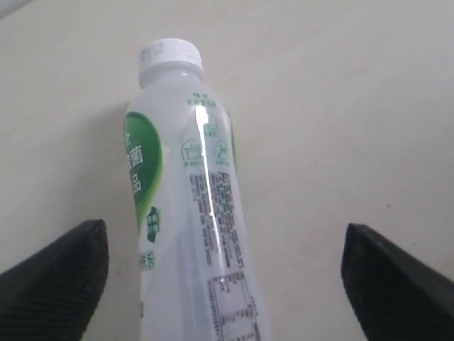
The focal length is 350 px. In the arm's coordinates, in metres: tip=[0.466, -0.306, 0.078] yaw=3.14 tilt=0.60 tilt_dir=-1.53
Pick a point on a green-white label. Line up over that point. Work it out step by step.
Green-white label: pixel (192, 199)
Where the gripper would land: (231, 246)
Error right in the picture ≈ -0.019 m
Error up in the picture ≈ 0.022 m
Picture right, in the arm's axes = (cos(yaw), sin(yaw)) = (cos(3.14), sin(3.14)) = (-1.000, 0.002)
Picture up, in the arm's axes = (-sin(yaw), cos(yaw)) = (-0.002, -1.000)
Move = error right * picture right + error up * picture up = -0.019 * (-1.000, 0.002) + 0.022 * (-0.002, -1.000) = (0.019, -0.022) m
Target = tip + move = (0.466, -0.306) + (0.019, -0.022) = (0.485, -0.328) m
Length of the move = sqrt(0.019^2 + (-0.022)^2) = 0.029 m
Lined up to begin with (within 0.02 m)? 0.029 >= 0.02, so no
